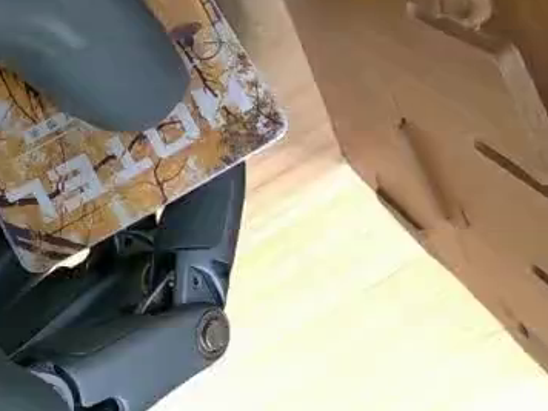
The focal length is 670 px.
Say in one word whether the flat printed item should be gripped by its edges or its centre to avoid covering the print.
Edges
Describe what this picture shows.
A dark grey gripper holds a printed card with autumn-coloured branches and white lettering above a pale wooden surface, beside a wooden panel with slots.
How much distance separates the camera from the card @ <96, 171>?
118 millimeters, roughly.
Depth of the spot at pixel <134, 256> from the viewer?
134 millimeters from the camera.
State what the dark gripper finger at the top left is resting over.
the printed card
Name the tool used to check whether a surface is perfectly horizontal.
a spirit level
